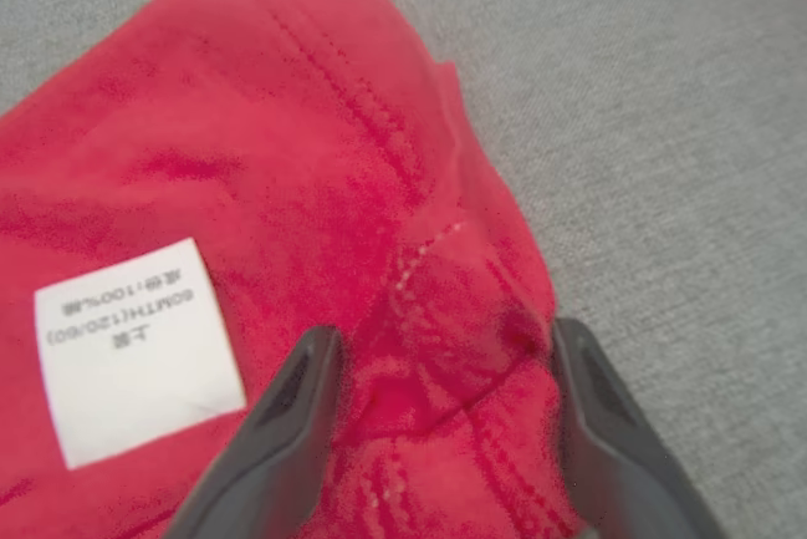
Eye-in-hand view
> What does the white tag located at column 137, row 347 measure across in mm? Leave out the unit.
29
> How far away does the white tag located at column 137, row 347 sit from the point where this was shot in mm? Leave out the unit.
96
